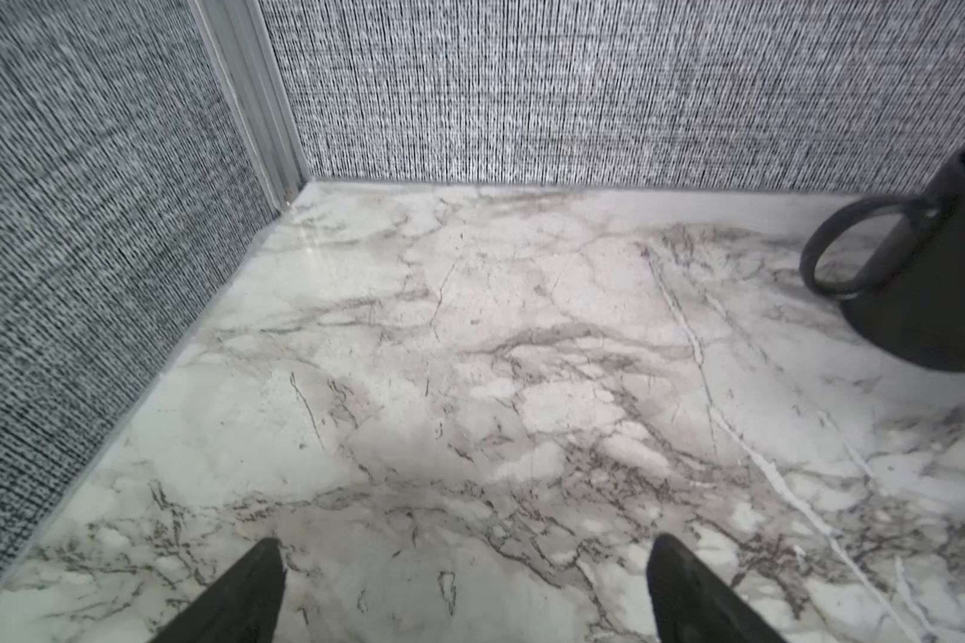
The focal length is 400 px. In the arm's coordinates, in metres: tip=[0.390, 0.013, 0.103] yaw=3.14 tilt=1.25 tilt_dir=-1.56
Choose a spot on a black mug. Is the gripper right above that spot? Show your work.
Black mug: at (930, 296)
Going straight down, the gripper lands at: (463, 638)
Gap right in the image ≈ 0.264 m
Gap up in the image ≈ 0.138 m
Image right, in the arm's axes = (cos(yaw), sin(yaw)) = (cos(3.14), sin(3.14)) = (-1.000, 0.002)
Image up, in the arm's axes = (-sin(yaw), cos(yaw)) = (-0.002, -1.000)
Move = gap right * image right + gap up * image up = 0.264 * (-1.000, 0.002) + 0.138 * (-0.002, -1.000) = (-0.264, -0.137) m
New position = tip + move = (0.390, 0.013) + (-0.264, -0.137) = (0.126, -0.124) m
Length of the move = sqrt((-0.264)^2 + (-0.137)^2) = 0.297 m
Lined up (within 0.02 m)? 0.297 >= 0.02, so no
